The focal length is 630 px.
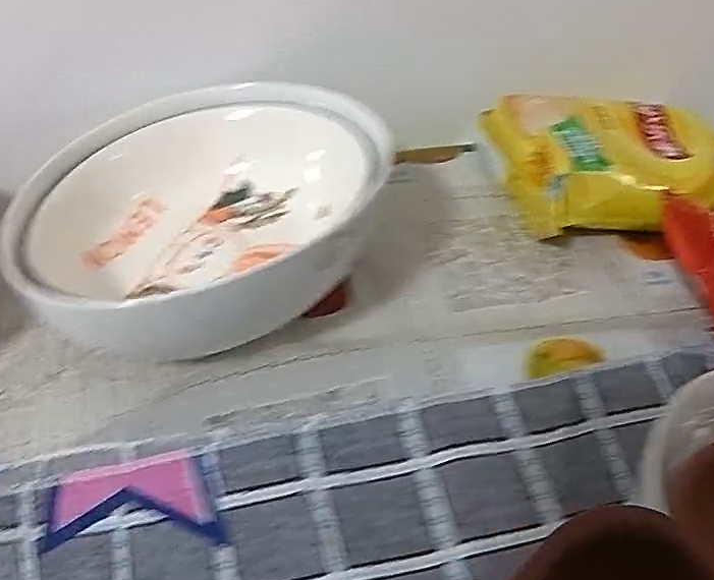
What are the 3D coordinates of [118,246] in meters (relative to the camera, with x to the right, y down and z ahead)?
(-0.137, -0.031, 0.345)

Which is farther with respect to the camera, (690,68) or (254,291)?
(690,68)

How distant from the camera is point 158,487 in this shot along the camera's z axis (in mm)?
236

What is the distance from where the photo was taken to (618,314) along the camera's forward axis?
12.26 inches

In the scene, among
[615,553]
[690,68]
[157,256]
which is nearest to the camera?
[615,553]

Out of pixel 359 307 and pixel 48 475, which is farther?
pixel 359 307

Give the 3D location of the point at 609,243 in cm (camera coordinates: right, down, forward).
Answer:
(14.9, -3.3, 35.8)

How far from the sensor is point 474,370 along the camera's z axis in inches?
10.74

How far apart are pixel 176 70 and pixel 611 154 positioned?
0.267m

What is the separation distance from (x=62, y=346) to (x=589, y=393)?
0.269 m

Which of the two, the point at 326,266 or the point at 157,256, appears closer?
the point at 326,266

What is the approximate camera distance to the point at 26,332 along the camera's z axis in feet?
1.065

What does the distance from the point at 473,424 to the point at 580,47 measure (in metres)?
0.309

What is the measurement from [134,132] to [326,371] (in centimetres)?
20.1

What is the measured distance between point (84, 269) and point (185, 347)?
0.101 meters

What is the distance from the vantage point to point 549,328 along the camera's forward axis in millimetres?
300

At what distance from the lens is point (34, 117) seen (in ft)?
1.177

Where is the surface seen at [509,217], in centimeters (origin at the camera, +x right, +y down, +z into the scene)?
(9.1, -4.6, 37.6)

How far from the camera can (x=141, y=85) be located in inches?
14.56

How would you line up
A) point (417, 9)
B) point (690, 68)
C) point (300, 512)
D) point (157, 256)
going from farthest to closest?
point (690, 68), point (417, 9), point (157, 256), point (300, 512)

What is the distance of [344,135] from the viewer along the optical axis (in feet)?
1.106

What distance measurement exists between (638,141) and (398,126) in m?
0.160

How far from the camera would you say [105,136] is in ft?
1.155
